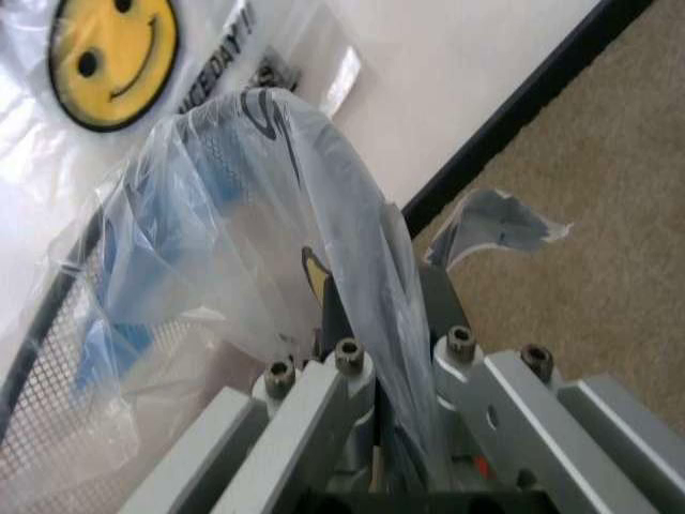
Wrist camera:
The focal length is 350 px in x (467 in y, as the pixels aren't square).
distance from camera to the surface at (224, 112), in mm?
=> Approximately 153 millimetres
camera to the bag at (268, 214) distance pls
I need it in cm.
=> Approximately 17.1 centimetres
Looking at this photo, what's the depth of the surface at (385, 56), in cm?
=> Approximately 38.7 centimetres
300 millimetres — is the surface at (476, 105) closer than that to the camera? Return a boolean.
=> False
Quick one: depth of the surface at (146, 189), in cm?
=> Approximately 17.5 centimetres
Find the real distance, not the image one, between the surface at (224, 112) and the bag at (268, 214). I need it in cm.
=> Approximately 4.0 centimetres
